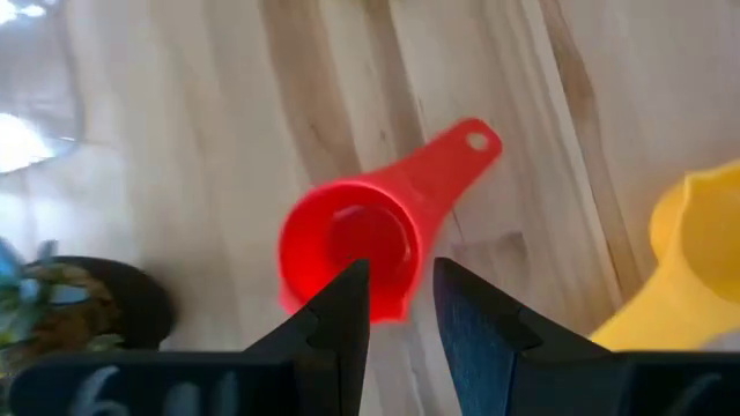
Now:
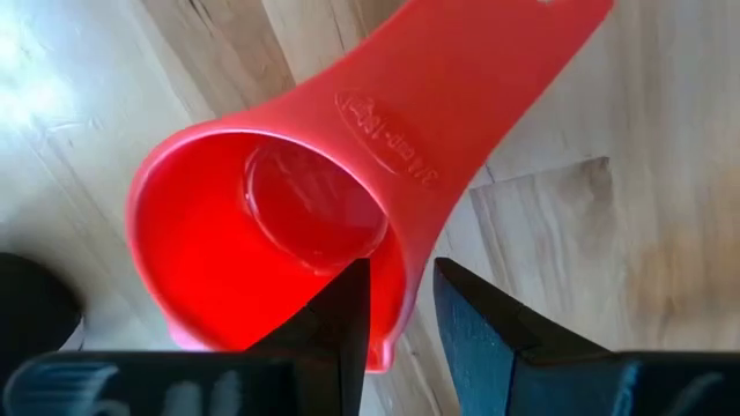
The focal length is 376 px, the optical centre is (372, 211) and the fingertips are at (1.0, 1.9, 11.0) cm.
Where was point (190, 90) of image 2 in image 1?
[303, 174]
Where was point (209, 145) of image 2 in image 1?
[336, 192]
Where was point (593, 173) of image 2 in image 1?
[516, 242]
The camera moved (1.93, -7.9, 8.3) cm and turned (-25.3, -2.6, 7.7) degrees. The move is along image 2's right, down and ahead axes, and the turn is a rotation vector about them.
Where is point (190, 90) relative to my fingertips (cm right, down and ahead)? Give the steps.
Same point in image 1: (303, 174)
Lens distortion: small
With the camera's turn undone = (303, 174) rotated by (25.3, 2.6, -7.7) degrees = (294, -2)
Disparity in x = 294 - 190 = 104 px
Pixels from centre = 294 - 372 = -78 px
Depth = (focal length * move right - pixels from centre * move ahead) / disparity = (376 * 1.93 - (-78) * 8.3) / 104 = (725.68 - (-647.4)) / 104 = 1373.08 / 104 = 13.2 cm
Right of the camera = (x - centre x) * depth / focal length = (190 - 372) * 13.2 / 376 = -6.4 cm
Down from the camera = (y - centre y) * depth / focal length = (90 - 211) * 13.2 / 376 = -4.2 cm
From the fingertips = (right, down, depth) - fingertips = (-6.4, -4.2, 13.2) - (1.0, 1.9, 11.0) = (-7.4, -6.1, 2.2) cm
Would the fingertips close on that exact spot? no
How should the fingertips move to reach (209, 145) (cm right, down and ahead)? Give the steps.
Same point in image 1: (336, 192)
Lens distortion: small
With the camera's turn undone = (336, 192) rotated by (25.3, 2.6, -7.7) degrees = (335, 15)
Disparity in y = 15 - 145 = -130 px
Pixels from centre = 15 - 211 = -196 px
Depth = (focal length * move down - pixels from centre * move ahead) / disparity = (376 * (-7.9) - (-196) * 8.3) / (-130) = (-2970.4 - (-1626.8)) / (-130) = -1343.6 / (-130) = 10.3 cm
Right of the camera = (x - centre x) * depth / focal length = (209 - 372) * 10.3 / 376 = -4.5 cm
Down from the camera = (y - centre y) * depth / focal length = (145 - 211) * 10.3 / 376 = -1.8 cm
From the fingertips = (right, down, depth) - fingertips = (-4.5, -1.8, 10.3) - (1.0, 1.9, 11.0) = (-5.5, -3.7, -0.7) cm
Would the fingertips close on that exact spot? no
